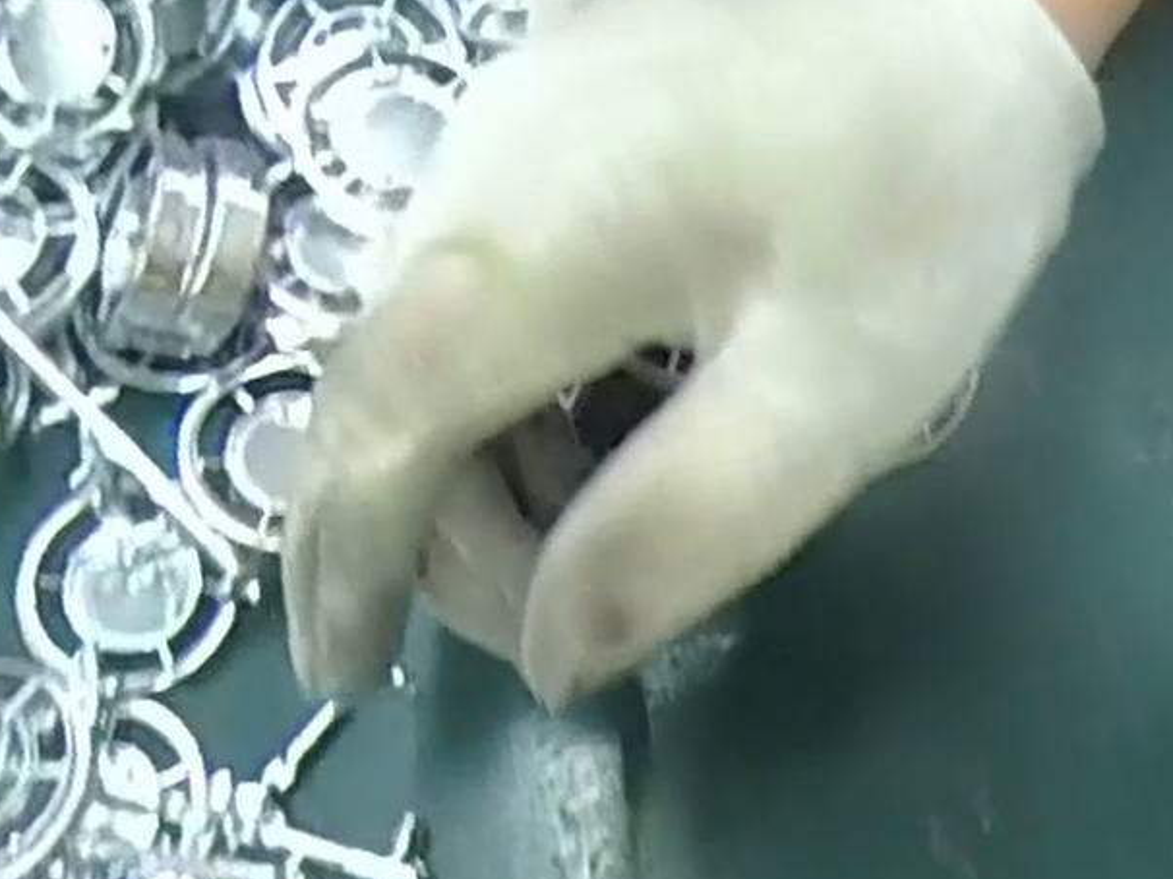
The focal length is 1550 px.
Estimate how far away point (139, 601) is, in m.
0.272
